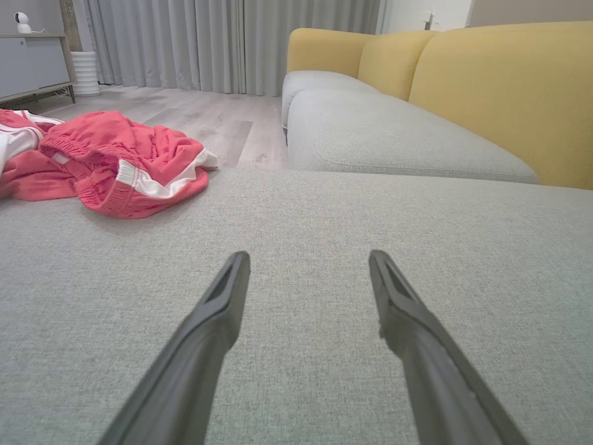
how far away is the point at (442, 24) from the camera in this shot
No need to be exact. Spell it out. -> seventy-four inches
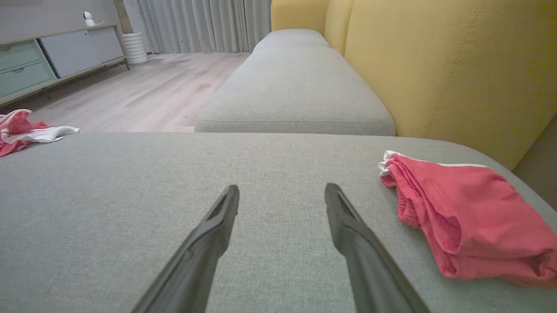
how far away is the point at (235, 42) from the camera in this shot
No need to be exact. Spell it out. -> one hundred thirty-one inches
